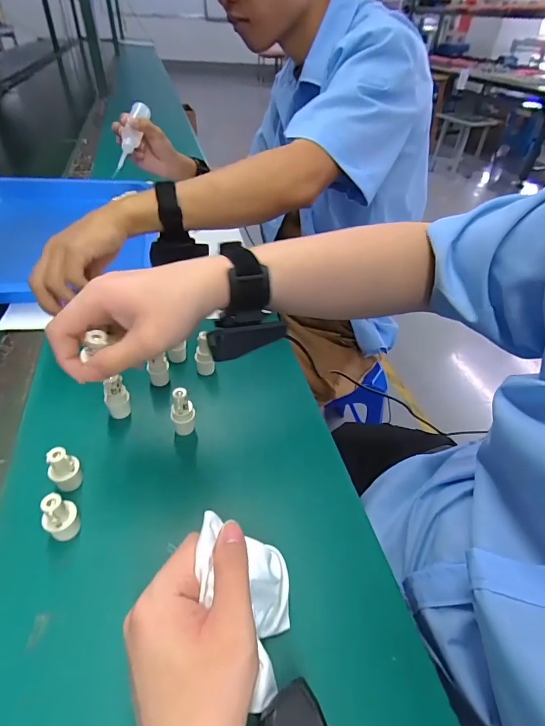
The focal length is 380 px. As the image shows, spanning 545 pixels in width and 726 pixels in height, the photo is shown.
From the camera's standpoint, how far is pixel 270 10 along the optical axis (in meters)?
0.551

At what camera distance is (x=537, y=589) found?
0.227 meters

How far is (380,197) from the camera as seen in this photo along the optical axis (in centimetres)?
63.0

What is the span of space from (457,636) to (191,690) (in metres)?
0.207

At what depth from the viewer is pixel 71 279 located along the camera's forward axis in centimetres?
38.7

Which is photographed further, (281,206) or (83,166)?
(83,166)

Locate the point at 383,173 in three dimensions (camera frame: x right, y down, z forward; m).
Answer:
(0.156, -0.267, 0.531)

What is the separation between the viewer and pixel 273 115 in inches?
28.56

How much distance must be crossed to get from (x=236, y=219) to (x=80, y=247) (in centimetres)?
17.4

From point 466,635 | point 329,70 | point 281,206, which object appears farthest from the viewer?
point 329,70

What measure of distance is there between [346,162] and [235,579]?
0.473 metres

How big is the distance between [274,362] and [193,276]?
170mm

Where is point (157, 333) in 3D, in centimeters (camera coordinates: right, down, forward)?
(-8.2, -2.1, 26.9)

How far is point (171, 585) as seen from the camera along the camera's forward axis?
8.52 inches

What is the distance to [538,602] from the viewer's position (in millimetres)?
221

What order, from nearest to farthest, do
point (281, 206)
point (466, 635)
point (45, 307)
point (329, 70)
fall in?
1. point (466, 635)
2. point (45, 307)
3. point (281, 206)
4. point (329, 70)

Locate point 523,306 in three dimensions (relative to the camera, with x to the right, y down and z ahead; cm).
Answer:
(18.8, -4.2, 28.3)

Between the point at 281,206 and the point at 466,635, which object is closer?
the point at 466,635

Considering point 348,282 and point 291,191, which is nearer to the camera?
point 348,282

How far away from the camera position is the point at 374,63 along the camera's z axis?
48.0 centimetres

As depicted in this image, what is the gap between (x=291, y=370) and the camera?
1.417ft

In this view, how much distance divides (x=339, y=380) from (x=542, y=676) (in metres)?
0.585

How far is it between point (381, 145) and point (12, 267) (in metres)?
0.708
